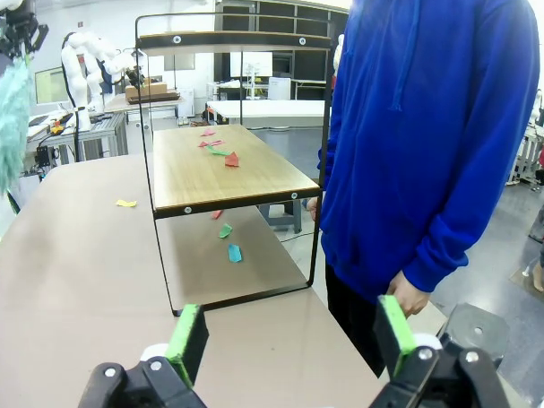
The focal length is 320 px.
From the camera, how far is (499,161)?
0.317m

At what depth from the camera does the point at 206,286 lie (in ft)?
1.539

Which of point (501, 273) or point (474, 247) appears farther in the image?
point (474, 247)

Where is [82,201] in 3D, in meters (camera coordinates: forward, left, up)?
(0.713, 0.476, 0.010)

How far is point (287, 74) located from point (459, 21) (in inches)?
265.19

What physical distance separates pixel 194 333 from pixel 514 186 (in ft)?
15.494

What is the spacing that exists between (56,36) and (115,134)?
4527mm

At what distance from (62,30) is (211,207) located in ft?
21.381

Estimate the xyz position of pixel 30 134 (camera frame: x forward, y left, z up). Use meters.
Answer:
(1.857, 1.772, 0.526)

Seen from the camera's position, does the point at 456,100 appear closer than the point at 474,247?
Yes

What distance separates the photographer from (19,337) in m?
0.327

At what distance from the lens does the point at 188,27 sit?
565.2 centimetres

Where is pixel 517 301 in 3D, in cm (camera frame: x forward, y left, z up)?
(154.4, -154.5, -60.2)

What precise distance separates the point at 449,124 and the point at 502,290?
1935 millimetres

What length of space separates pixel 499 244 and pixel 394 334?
9.109 feet

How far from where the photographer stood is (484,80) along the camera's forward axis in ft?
0.980

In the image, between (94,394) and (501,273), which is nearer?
(94,394)

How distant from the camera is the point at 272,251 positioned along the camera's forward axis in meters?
0.563

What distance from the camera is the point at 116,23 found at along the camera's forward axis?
500.6 centimetres

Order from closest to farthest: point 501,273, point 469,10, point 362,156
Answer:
point 469,10 → point 362,156 → point 501,273

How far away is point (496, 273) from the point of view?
1827 millimetres

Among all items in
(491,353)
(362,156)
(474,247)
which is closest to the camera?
(362,156)

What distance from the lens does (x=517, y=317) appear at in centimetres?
141.6
